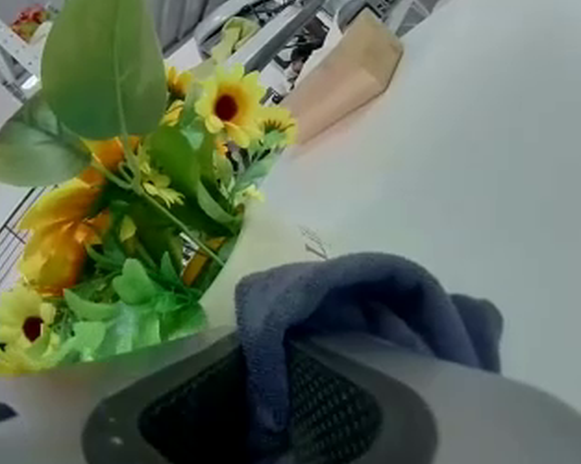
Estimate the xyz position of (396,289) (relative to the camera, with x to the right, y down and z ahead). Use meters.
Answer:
(0.040, 0.022, 0.105)

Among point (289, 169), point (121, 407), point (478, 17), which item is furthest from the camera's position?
point (289, 169)

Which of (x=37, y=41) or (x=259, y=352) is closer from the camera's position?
(x=259, y=352)

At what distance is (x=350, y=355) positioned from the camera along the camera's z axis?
86mm

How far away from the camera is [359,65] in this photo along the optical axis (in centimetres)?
29.5

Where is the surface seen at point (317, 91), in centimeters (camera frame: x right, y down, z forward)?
(4.1, -19.7, 36.3)

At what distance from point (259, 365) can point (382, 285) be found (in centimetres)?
5.3

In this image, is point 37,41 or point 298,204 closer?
point 298,204

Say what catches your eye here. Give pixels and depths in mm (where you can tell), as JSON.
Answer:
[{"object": "sunflowers", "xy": [130, 226]}, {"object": "blue-grey cloth", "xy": [359, 309], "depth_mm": 108}]

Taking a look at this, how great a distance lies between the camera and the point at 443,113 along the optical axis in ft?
0.65

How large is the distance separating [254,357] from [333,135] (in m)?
0.35

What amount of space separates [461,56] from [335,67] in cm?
15.1

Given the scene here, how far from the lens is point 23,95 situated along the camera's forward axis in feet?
2.71

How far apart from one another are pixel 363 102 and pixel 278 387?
0.35 metres

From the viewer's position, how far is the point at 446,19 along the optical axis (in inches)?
11.16

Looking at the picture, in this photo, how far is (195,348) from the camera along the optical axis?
87mm

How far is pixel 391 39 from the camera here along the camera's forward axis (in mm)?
329

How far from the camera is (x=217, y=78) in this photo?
15.4 centimetres
